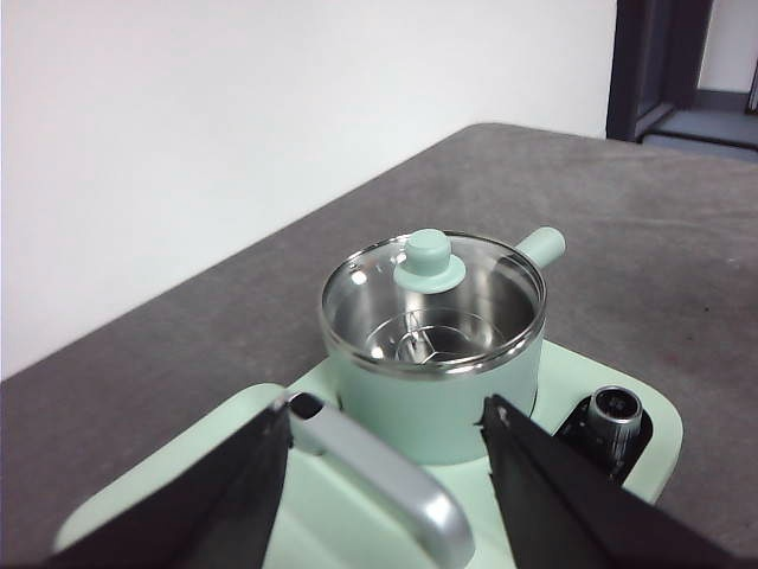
(1) Gripper pointing at the lid seen at <428, 281> with under 2.6 cm of offset from its axis?
Solution: no
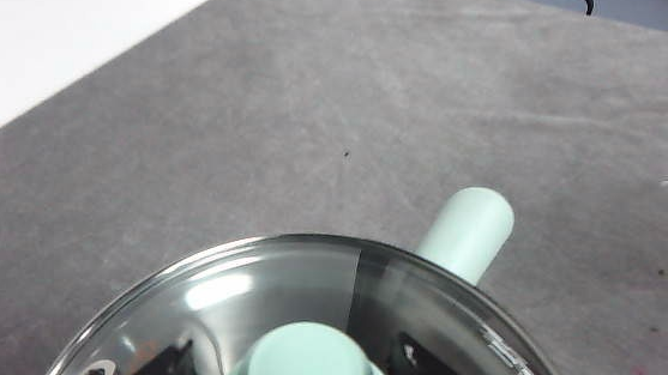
(2) Gripper pointing at the lid seen at <232, 292> with under 2 cm of offset from its axis?
Solution: no
